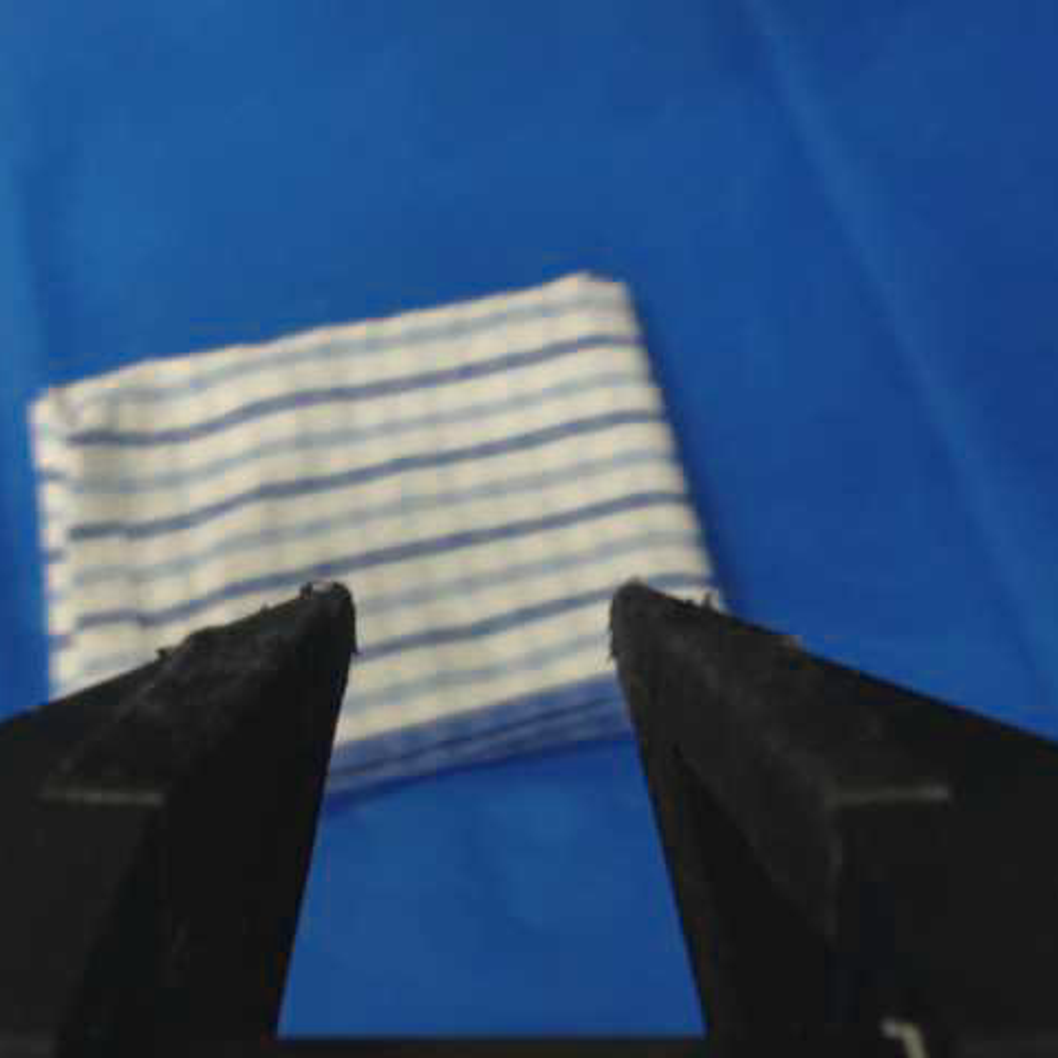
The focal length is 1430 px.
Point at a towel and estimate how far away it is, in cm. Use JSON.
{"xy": [463, 461], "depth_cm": 41.6}
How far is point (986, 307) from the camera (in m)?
0.440
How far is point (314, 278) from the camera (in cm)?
45.0
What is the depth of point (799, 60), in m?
0.483
